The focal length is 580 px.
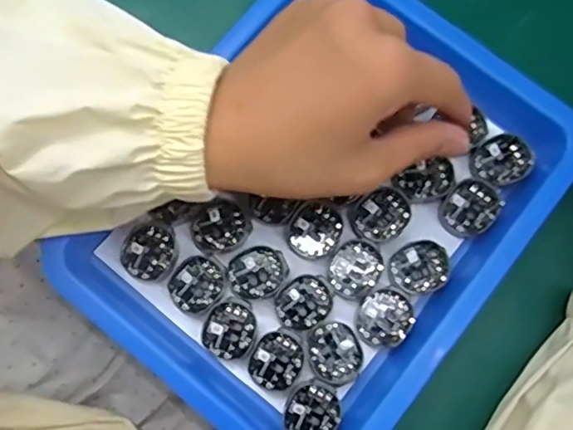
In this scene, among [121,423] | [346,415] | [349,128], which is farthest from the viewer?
[121,423]

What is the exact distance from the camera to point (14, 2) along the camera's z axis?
0.245 m

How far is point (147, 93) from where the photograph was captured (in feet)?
0.718

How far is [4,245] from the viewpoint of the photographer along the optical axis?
10.09 inches

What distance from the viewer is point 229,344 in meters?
0.276

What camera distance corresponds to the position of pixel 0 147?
203mm

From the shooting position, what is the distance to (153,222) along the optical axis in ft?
0.939

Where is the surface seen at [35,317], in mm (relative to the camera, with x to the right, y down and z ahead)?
(-182, 74, 422)

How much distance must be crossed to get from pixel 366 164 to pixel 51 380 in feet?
1.010

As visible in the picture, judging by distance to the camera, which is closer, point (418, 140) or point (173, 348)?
point (418, 140)

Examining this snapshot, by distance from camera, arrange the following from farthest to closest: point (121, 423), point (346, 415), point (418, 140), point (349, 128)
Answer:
point (121, 423)
point (346, 415)
point (418, 140)
point (349, 128)

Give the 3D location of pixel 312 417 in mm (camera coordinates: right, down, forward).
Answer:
(12, 94, 269)

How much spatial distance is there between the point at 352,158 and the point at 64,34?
0.126 metres

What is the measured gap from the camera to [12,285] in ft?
1.430

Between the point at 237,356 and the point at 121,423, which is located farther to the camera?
the point at 121,423

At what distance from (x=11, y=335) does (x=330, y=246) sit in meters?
0.253

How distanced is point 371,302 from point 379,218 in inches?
1.62

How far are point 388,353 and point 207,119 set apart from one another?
0.143 meters

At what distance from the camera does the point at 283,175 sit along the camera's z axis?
0.748ft

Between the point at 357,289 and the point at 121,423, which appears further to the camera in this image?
the point at 121,423

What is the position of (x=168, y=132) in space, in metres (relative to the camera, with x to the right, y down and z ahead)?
(-0.044, -0.031, 0.218)

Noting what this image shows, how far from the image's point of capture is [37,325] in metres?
0.421
